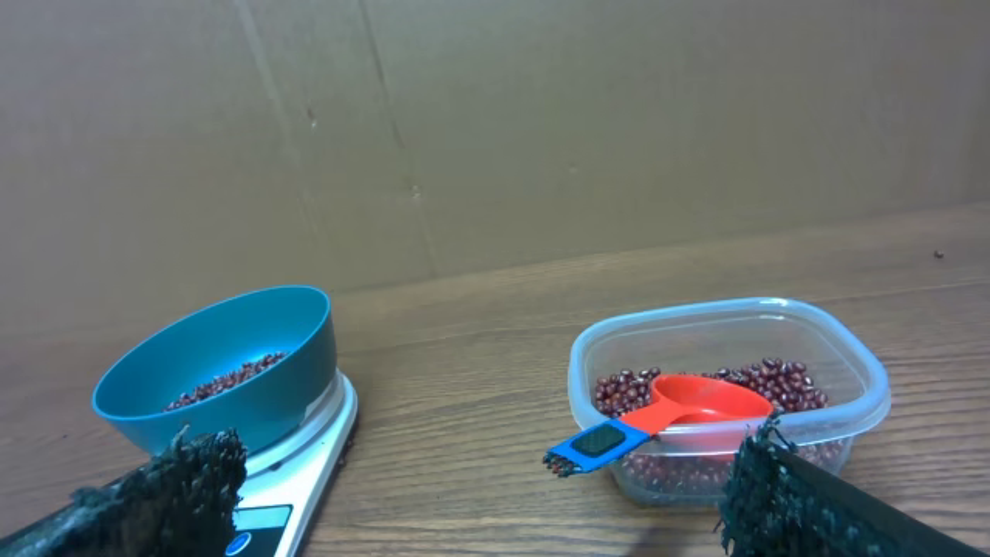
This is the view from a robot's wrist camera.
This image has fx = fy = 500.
Relative to the gripper, is the bowl at <273, 319> on the left?
yep
sideways offset the white scale at <290, 471> vs gripper
5.5 in to the left
Would the hand remain short of the white scale at <290, 471> following a 4 in forward move along its axis?
yep
Is it a move to the right to line the TCP up with the scoop at <696, 399>?
yep
what is distance of the bowl at <273, 319> to the camera
around 17.5 in
